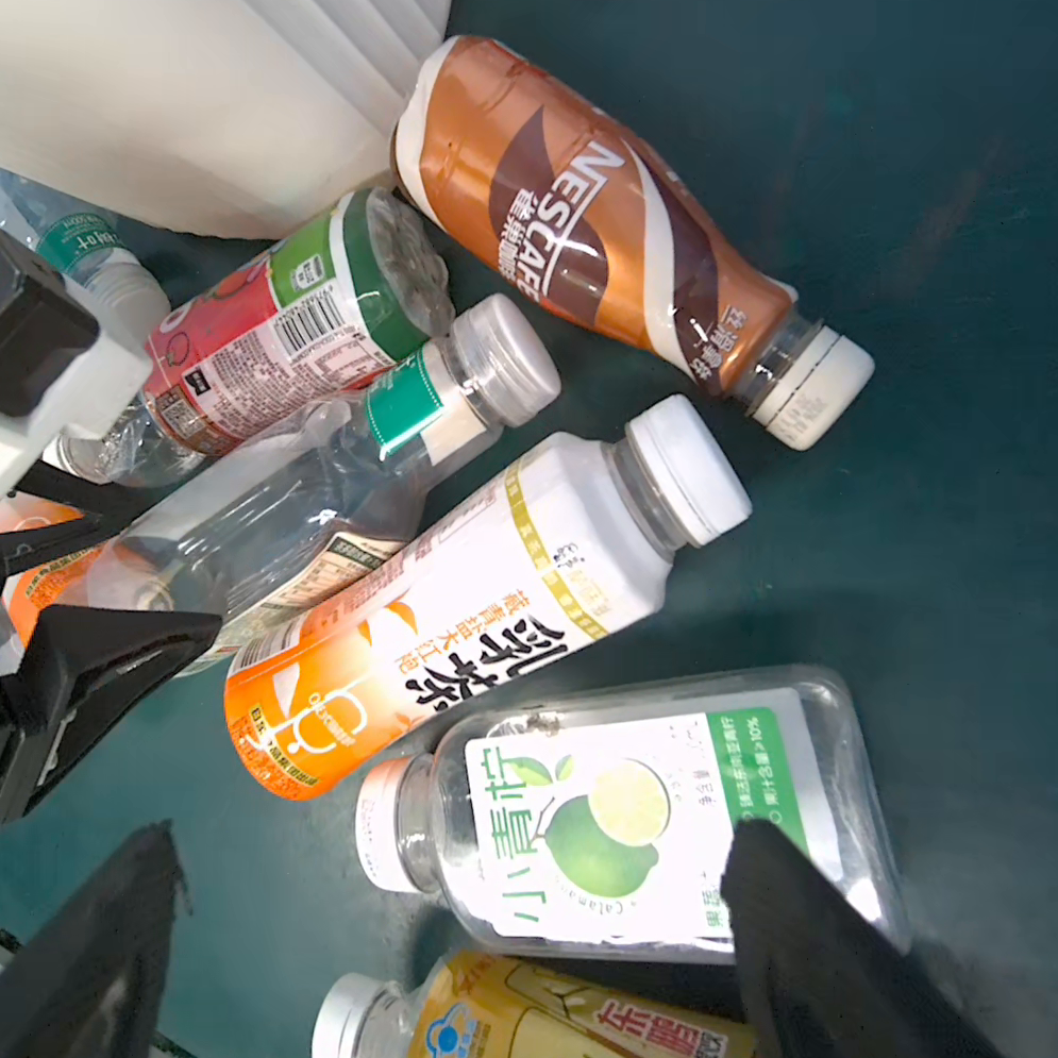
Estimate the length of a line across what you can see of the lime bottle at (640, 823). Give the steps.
Physical size ≈ 15.5 cm
Edge pixels: (357, 847), (877, 804)
Size in the image = √((877 − 357)² + (847 − 804)²) = 522 px
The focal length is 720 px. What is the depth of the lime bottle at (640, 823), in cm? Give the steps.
Distance = focal length × physical size / size in the image = 720 × 15.5 / 522 = 21.4 cm
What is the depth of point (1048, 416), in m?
0.199
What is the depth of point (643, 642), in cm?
24.4
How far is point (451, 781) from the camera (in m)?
0.228
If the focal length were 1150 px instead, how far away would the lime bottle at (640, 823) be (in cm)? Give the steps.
Distance = focal length × physical size / size in the image = 1150 × 15.5 / 522 = 34.1 cm
